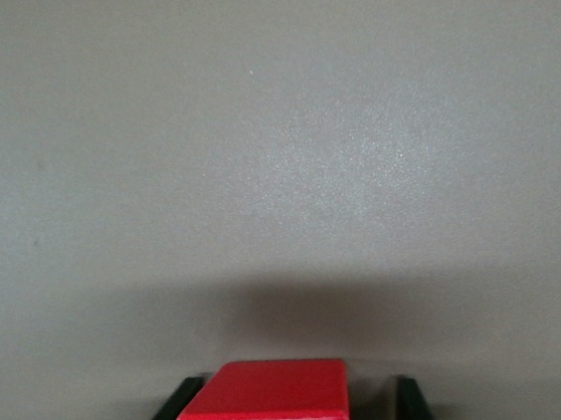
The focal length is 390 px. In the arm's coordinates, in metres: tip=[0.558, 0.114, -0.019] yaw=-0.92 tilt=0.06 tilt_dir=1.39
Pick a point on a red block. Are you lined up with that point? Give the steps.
Red block: at (267, 416)
Going straight down, the gripper lands at: (300, 392)
Offset right in the image ~ -0.003 m
Offset up in the image ~ 0.017 m (measured parallel to the ground, though from here the point appears below the landing spot)
Image right, in the arm's axes = (cos(yaw), sin(yaw)) = (cos(-0.92), sin(-0.92)) = (0.606, -0.796)
Image up, in the arm's axes = (-sin(yaw), cos(yaw)) = (0.796, 0.606)
Move = offset right * image right + offset up * image up = -0.003 * (0.606, -0.796) + 0.017 * (0.796, 0.606) = (0.012, 0.013) m
Target = tip + move = (0.558, 0.114) + (0.012, 0.013) = (0.570, 0.127) m
Length of the move = sqrt(0.012**2 + 0.013**2) = 0.018 m
Lined up (within 0.02 m)? 0.018 < 0.02, so yes
